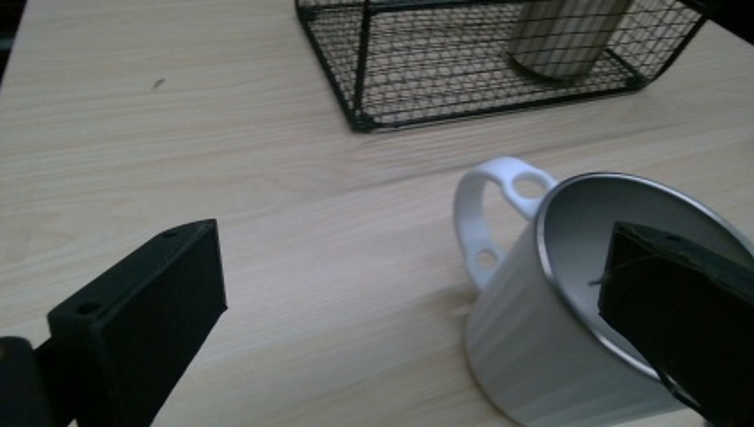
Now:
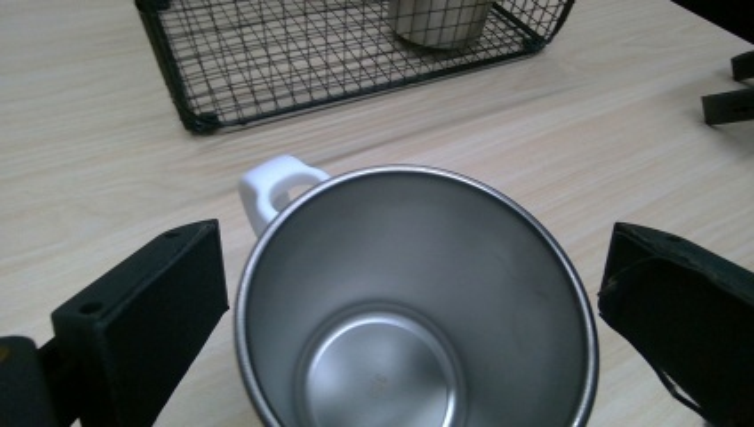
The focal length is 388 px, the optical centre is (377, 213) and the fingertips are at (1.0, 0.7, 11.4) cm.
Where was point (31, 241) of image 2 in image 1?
[238, 203]
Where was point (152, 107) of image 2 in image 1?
[316, 104]
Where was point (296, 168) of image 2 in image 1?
[527, 167]
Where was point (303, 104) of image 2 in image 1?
[444, 115]
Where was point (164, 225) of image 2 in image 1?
[341, 203]
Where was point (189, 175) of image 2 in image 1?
[356, 164]
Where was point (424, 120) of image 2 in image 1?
[544, 140]
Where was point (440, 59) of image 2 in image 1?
[555, 88]
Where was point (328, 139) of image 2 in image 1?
[466, 147]
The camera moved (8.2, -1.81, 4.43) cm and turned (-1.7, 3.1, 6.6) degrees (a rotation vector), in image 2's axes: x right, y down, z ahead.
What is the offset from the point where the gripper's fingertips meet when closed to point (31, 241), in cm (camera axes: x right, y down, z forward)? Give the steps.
In image 1: (238, 203)
Lens distortion: small
Without the rotation = (238, 203) rotated by (1.7, -3.1, -6.6) degrees = (213, 209)
Parallax in x = 213 - 31 = 182 px
Pixels from centre = 213 - 377 = -164 px
Depth = (focal length * move right - pixels from centre * move ahead) / parallax = (388 * 8.2 - (-164) * 4.43) / 182 = (3181.6 - (-726.52)) / 182 = 3908.12 / 182 = 21.5 cm
Right of the camera ≈ -19.4 cm
Down from the camera ≈ 1.5 cm
From the fingertips = (right, down, depth) - fingertips = (-19.4, 1.5, 21.5) - (1.0, 0.7, 11.4) = (-20.4, 0.8, 10.1) cm
Would the fingertips close on that exact spot? no
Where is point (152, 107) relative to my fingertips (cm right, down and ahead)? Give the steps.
In image 1: (316, 104)
Lens distortion: small
Without the rotation = (316, 104) rotated by (1.7, -3.1, -6.6) degrees = (281, 99)
Parallax in x = 281 - 152 = 129 px
Pixels from centre = 281 - 377 = -96 px
Depth = (focal length * move right - pixels from centre * move ahead) / parallax = (388 * 8.2 - (-96) * 4.43) / 129 = (3181.6 - (-425.28)) / 129 = 3606.88 / 129 = 28.0 cm
Right of the camera ≈ -16.5 cm
Down from the camera ≈ -7.7 cm
From the fingertips = (right, down, depth) - fingertips = (-16.5, -7.7, 28.0) - (1.0, 0.7, 11.4) = (-17.5, -8.4, 16.6) cm
Would the fingertips close on that exact spot? no
